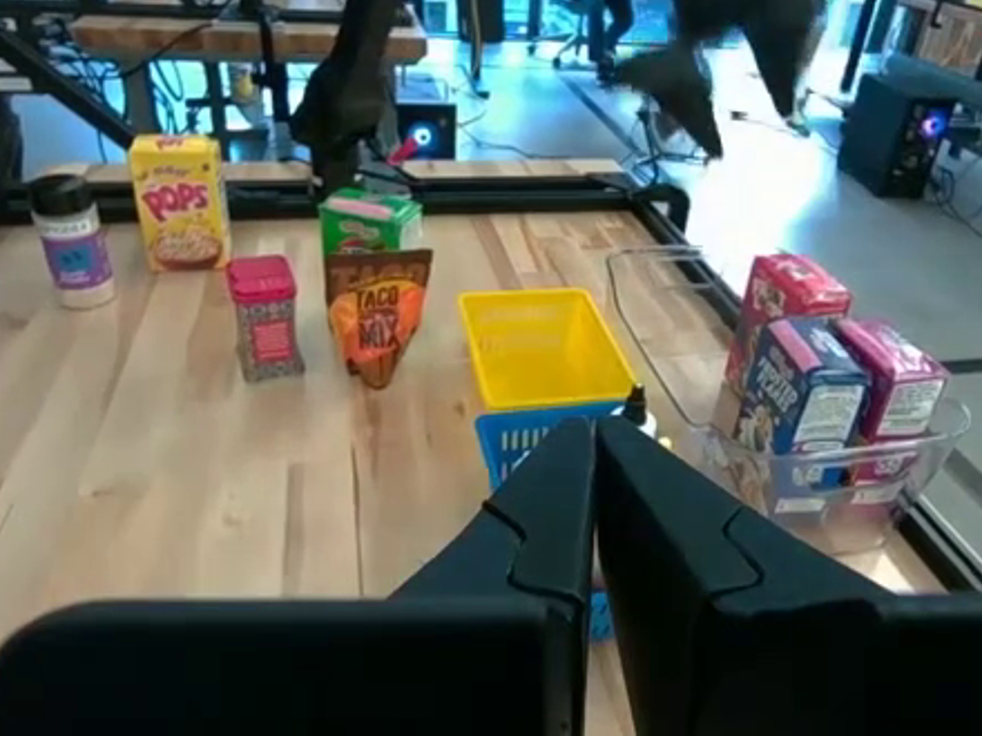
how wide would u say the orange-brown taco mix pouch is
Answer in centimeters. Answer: Probably around 6.8 centimeters.
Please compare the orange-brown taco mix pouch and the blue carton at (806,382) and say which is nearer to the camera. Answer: The blue carton is closer to the camera.
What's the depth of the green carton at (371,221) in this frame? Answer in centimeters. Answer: 57.5 centimeters, roughly.
